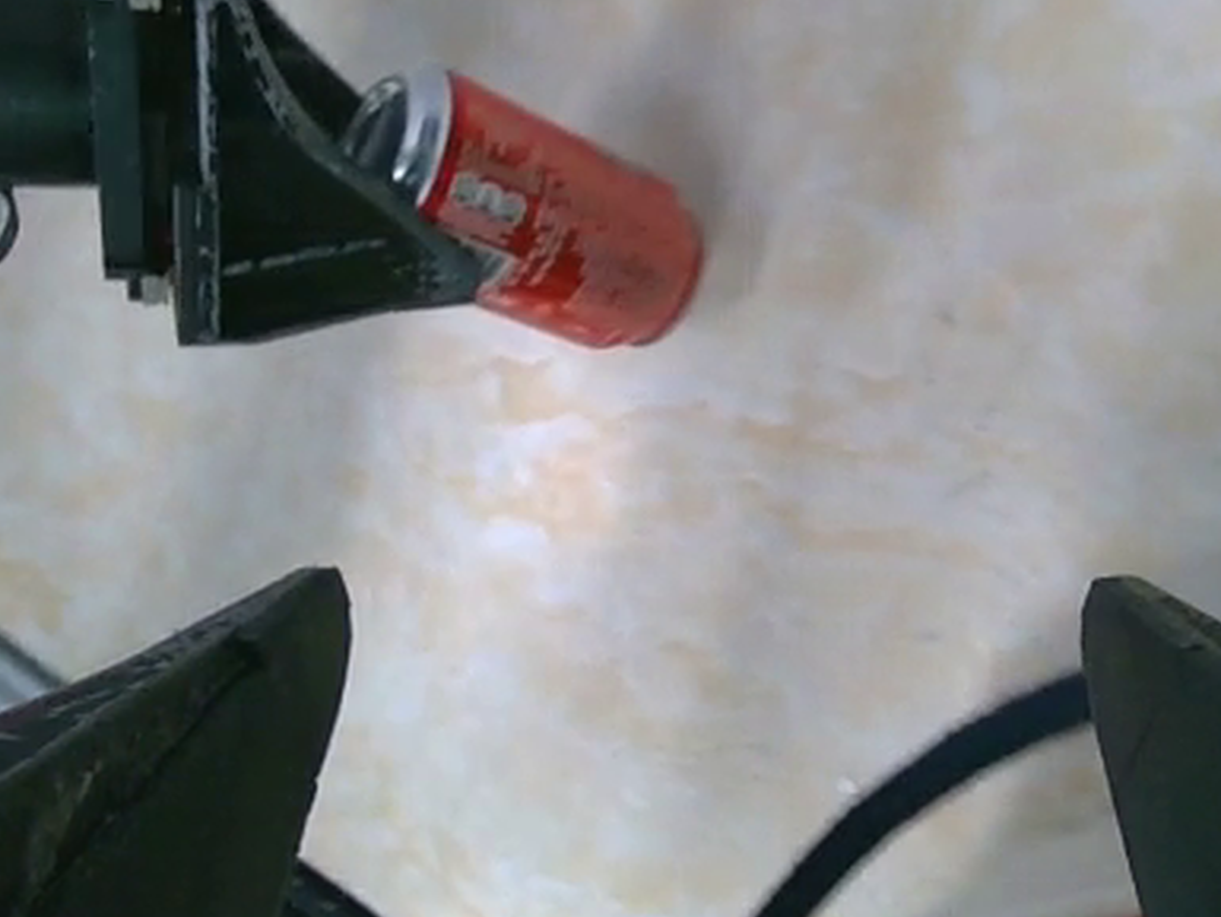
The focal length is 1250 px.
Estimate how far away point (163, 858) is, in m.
0.099
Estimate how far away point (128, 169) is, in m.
0.306
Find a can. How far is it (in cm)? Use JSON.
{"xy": [591, 242], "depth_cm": 40.9}
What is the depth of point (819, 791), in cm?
46.5
